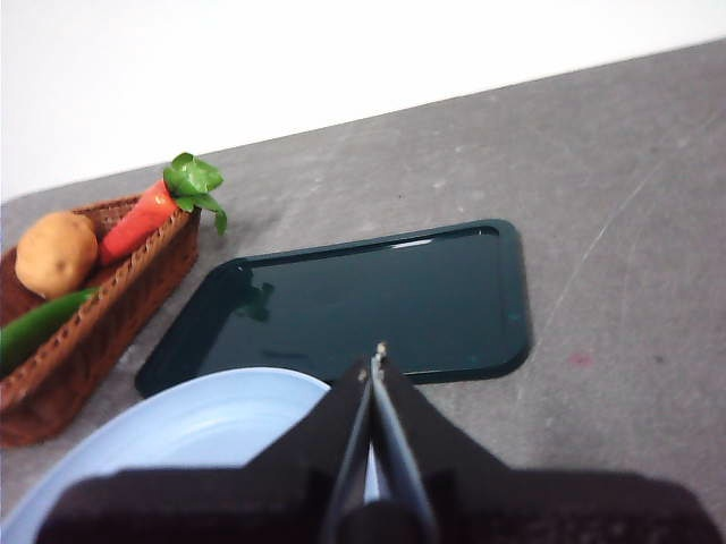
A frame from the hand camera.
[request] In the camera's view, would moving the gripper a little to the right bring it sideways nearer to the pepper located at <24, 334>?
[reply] no
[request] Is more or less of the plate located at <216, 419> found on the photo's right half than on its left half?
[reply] less
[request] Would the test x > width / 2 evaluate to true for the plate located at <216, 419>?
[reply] no
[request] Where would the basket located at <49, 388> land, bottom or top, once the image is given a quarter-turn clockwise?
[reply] top
